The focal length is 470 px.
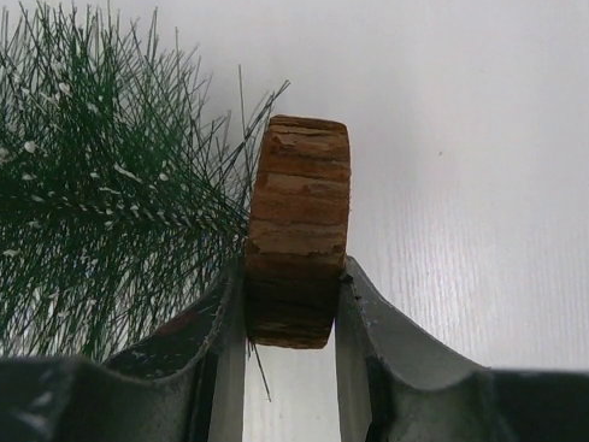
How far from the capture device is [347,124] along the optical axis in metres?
0.253

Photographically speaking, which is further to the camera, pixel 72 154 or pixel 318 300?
pixel 72 154

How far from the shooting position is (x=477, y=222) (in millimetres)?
251

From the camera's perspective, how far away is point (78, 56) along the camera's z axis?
0.561 ft

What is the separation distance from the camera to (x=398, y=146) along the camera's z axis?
0.829 feet

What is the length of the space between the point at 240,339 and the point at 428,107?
0.194 metres

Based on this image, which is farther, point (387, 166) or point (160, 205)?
point (387, 166)

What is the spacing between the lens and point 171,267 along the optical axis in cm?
17.3

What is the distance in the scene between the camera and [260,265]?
0.126 metres

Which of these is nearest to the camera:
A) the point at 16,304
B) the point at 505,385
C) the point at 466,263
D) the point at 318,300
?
the point at 505,385

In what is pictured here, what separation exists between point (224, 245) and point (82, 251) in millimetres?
49

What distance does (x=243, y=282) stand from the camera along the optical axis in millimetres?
125

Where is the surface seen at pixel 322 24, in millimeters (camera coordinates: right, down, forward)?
(15, -108, 255)

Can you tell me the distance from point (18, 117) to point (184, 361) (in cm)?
13.5

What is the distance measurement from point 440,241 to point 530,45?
122 mm

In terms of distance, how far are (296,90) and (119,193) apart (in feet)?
0.405

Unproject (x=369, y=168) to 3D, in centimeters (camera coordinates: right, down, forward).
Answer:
(4.0, -2.9, 25.2)

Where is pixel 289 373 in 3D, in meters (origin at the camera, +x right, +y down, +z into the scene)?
(-0.002, 0.080, 0.249)

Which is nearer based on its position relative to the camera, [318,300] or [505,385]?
[505,385]

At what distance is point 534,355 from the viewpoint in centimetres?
24.9

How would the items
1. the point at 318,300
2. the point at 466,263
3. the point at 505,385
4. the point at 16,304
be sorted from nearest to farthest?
1. the point at 505,385
2. the point at 318,300
3. the point at 16,304
4. the point at 466,263

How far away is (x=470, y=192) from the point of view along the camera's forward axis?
0.826ft

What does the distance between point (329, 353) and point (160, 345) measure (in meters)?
0.178
